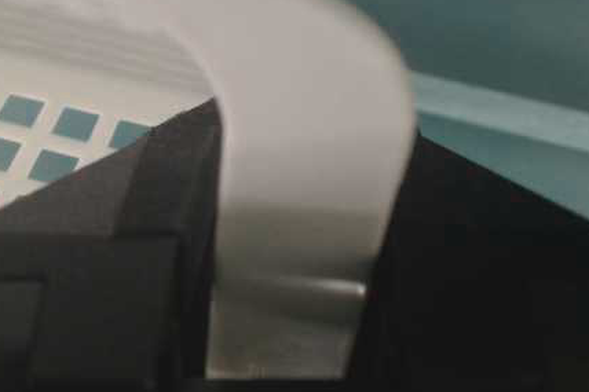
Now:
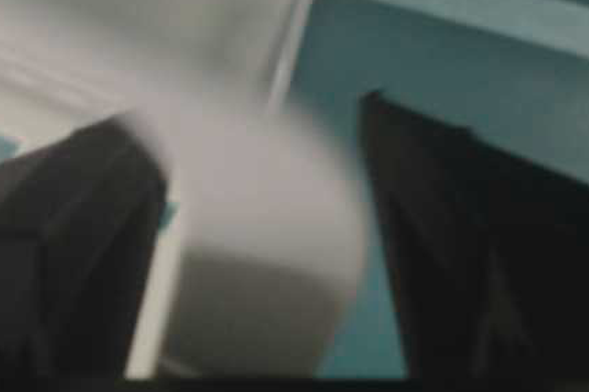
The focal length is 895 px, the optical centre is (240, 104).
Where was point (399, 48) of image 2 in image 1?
hidden
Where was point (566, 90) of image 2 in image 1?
[487, 151]
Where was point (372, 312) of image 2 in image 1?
hidden
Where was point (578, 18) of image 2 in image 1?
[494, 95]
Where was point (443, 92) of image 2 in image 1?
hidden
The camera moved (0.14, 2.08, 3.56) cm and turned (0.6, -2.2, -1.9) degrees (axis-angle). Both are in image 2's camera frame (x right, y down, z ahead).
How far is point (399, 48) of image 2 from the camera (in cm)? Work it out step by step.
Same point in image 1: hidden, so can't triangulate
Depth by eye ≈ 20.8 cm
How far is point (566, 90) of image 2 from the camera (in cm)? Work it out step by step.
Same point in image 1: (487, 151)
Lens distortion: small
With the camera's turn undone = (487, 151) rotated by (-0.6, 2.2, 1.9) degrees = (523, 170)
Shift in y = 170 − 90 = 80 px
Pixels from centre = 170 − 104 = 66 px
Depth = (focal length × move down − pixels from centre × move ahead) ÷ shift = (895 × 2.08 − 66 × 3.56) ÷ 80 = (1861.6 − 234.96) ÷ 80 = 1626.64 ÷ 80 = 20.3 cm
